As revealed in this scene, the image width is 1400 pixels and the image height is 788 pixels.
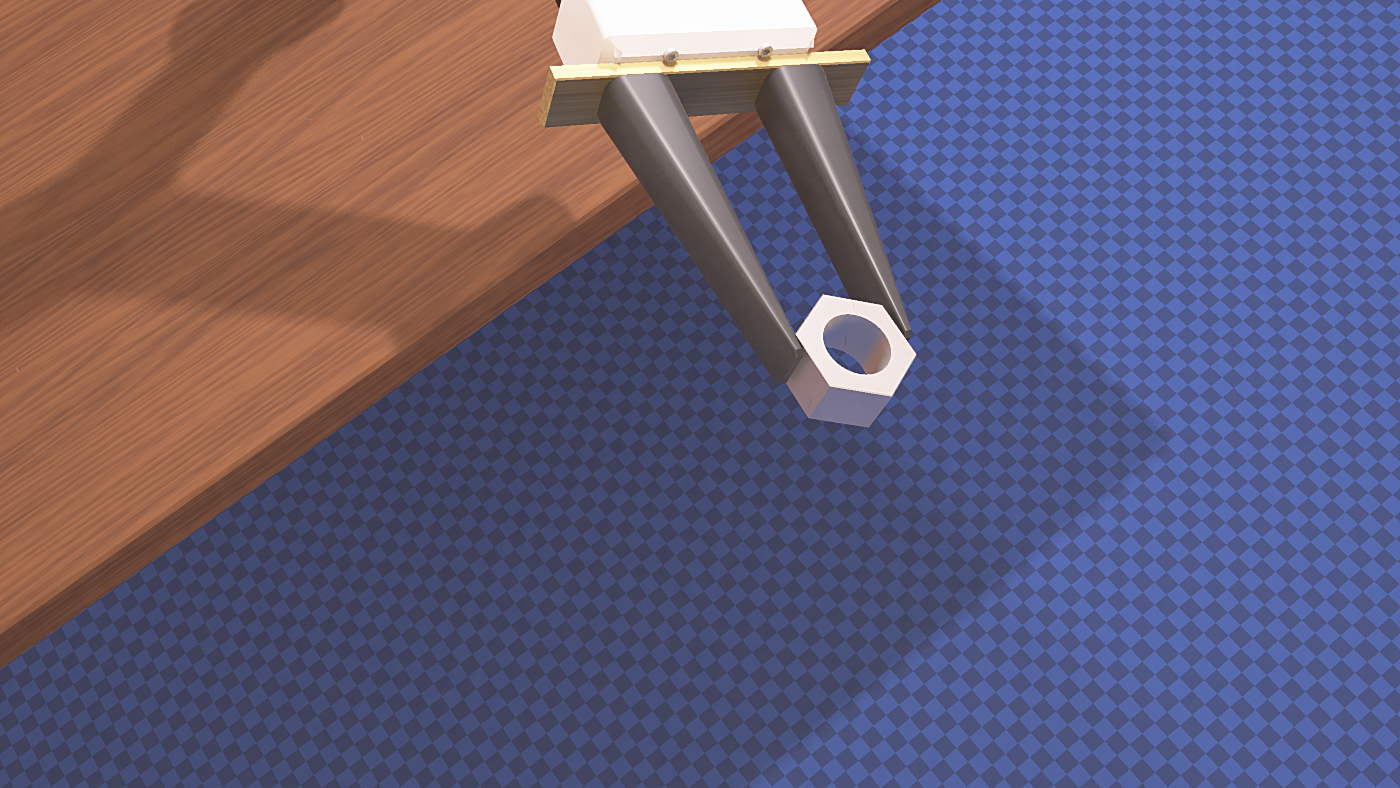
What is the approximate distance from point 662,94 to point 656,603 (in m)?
0.87

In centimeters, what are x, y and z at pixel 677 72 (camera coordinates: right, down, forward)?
(-0.7, -10.0, 39.2)

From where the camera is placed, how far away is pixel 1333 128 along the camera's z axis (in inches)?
51.97

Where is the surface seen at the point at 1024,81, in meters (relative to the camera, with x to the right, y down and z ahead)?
(0.358, -0.345, 1.384)

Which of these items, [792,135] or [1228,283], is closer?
[792,135]

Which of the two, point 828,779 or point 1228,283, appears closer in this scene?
point 828,779

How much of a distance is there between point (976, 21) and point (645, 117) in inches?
45.18

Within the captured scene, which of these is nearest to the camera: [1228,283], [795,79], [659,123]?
[659,123]

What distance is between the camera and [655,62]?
0.39 metres

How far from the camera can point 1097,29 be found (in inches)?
55.15

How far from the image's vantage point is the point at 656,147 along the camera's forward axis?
1.226 ft

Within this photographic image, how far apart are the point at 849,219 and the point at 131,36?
51.0 centimetres

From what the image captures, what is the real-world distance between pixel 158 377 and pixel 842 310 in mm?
400

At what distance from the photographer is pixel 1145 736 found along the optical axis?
3.624ft

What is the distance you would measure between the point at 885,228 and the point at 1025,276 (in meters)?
0.15

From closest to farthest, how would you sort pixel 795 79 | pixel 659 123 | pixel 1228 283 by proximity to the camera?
pixel 659 123 → pixel 795 79 → pixel 1228 283

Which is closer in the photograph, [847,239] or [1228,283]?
[847,239]

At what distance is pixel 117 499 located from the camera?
23.33 inches

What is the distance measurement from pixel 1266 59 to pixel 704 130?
3.201 feet

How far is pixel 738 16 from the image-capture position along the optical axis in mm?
405

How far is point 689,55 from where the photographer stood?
39.6 cm

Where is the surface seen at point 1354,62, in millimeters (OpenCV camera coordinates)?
(704, -357, 1348)

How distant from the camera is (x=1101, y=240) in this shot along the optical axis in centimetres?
129.8
